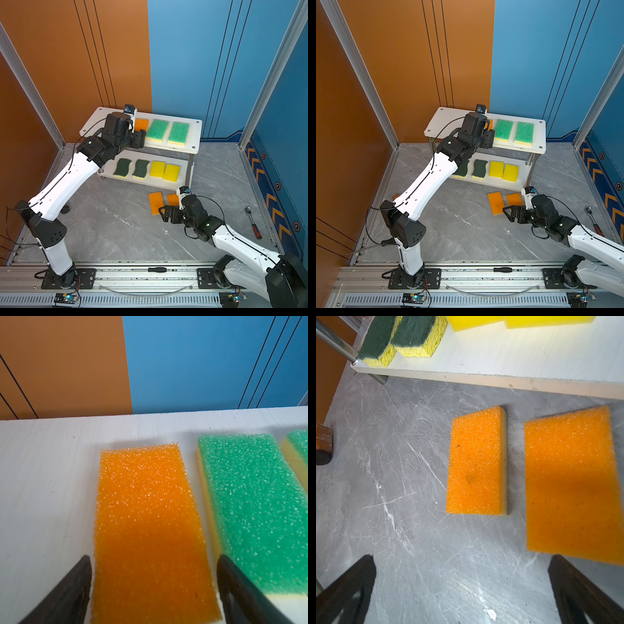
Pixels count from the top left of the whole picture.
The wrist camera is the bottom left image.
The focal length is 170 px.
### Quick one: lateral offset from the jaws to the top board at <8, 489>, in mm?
left 126 millimetres

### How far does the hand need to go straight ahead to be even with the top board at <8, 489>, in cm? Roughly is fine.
7 centimetres

